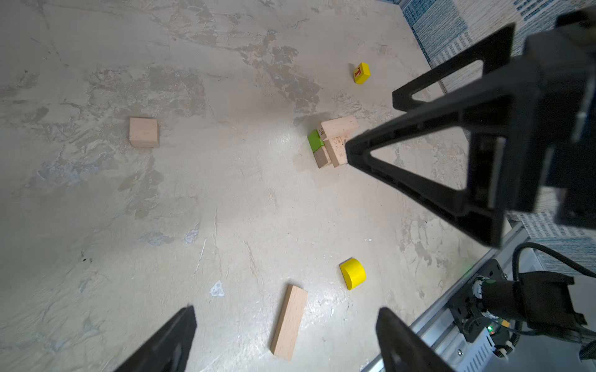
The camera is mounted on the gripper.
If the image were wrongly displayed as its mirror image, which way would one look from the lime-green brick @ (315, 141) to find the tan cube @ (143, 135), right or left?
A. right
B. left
A
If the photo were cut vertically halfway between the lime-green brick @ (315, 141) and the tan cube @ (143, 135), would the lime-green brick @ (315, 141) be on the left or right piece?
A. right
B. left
A
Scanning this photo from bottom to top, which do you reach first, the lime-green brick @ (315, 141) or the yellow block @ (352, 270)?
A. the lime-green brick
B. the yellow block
B
